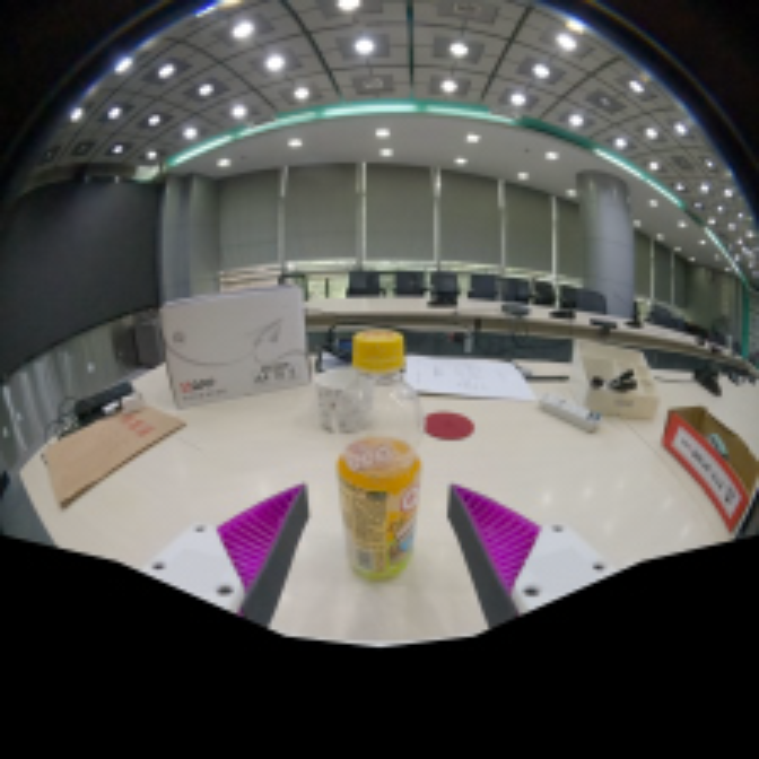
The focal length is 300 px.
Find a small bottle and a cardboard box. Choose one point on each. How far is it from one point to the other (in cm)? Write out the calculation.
Small bottle: pixel (381, 469), depth ≈ 17.9 cm
Cardboard box: pixel (225, 347), depth ≈ 54.4 cm
Offset across the image ≈ 33.8 cm
Depth offset = 54.4 − 17.9 = 36.5 cm
Straight-line distance = √(offset across the image² + depth offset²) = √(33.8² + 36.5²) = 49.7 cm
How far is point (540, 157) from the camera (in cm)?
297.0
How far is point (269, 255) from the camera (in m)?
4.693
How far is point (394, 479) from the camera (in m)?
0.182
